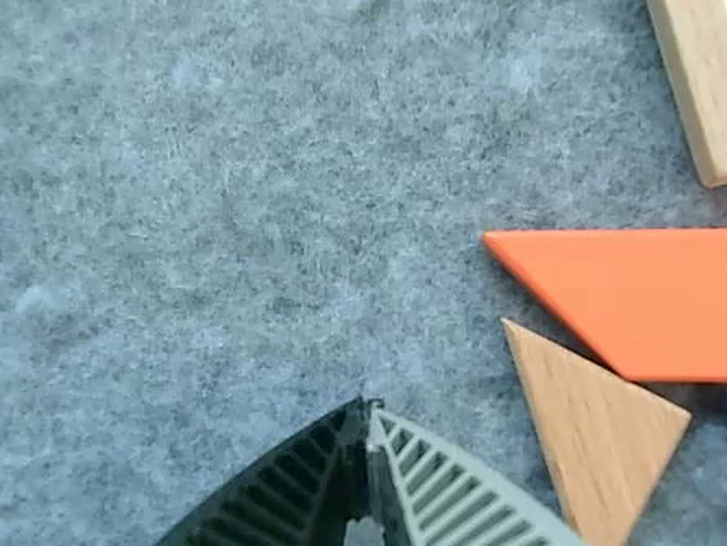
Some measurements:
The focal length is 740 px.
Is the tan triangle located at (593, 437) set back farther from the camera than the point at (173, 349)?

nope

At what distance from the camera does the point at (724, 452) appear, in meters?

0.120 m

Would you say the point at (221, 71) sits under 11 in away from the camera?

yep

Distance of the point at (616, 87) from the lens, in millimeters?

132 mm

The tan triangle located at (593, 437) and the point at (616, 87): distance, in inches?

2.5 in

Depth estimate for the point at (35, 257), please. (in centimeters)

14.8 cm

